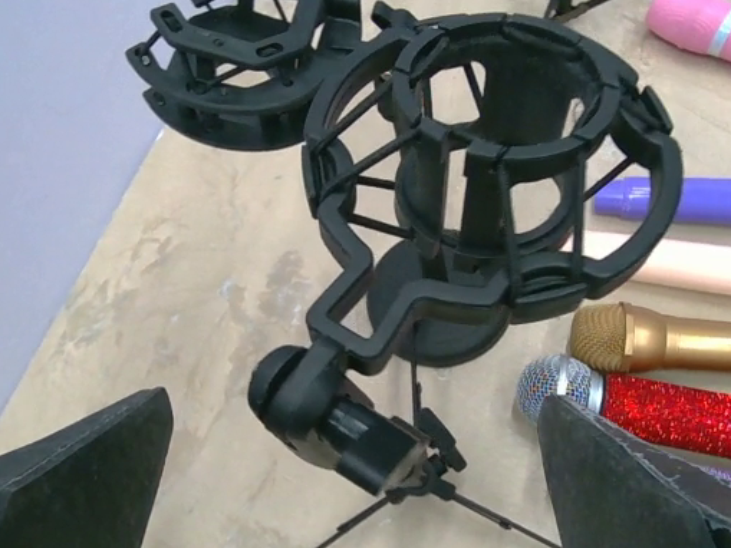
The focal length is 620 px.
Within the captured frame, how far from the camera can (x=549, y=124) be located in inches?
6.70

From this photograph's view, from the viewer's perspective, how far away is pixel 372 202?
51.8 cm

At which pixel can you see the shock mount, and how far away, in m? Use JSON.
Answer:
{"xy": [494, 172], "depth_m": 0.135}

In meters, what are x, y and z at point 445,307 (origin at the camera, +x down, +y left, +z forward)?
(0.008, -0.018, 0.138)

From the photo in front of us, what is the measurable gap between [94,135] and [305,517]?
0.366 meters

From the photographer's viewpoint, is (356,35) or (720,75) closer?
(356,35)

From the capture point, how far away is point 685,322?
1.283 feet

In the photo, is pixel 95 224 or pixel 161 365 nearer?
pixel 161 365

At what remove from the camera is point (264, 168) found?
56.4 cm

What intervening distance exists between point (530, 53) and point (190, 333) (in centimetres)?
39.7

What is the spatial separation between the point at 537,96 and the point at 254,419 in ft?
1.141

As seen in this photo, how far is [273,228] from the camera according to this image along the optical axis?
530 mm

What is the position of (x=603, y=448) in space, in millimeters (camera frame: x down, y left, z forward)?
(30, -41, 104)

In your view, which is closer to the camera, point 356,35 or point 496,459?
point 356,35

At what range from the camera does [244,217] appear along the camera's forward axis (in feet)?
1.778

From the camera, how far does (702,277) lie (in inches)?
16.14

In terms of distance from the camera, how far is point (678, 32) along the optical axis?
1.691ft

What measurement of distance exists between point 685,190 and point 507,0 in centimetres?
27.9
